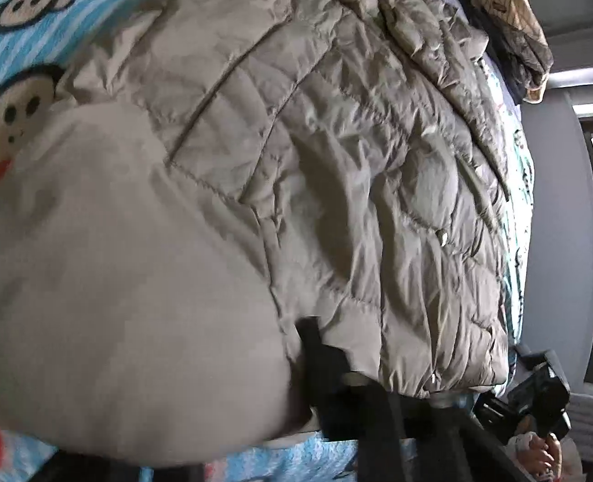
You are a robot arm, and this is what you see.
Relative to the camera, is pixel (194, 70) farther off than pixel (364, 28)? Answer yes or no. no
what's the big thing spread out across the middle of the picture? it's a quilted, padded jacket in a greyish beige colour.
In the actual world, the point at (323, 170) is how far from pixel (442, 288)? approximately 14.1 cm
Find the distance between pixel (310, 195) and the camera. approximately 14.5 cm
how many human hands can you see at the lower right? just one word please one
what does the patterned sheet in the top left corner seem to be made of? soft printed fabric
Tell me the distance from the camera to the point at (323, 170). approximately 15.2 cm
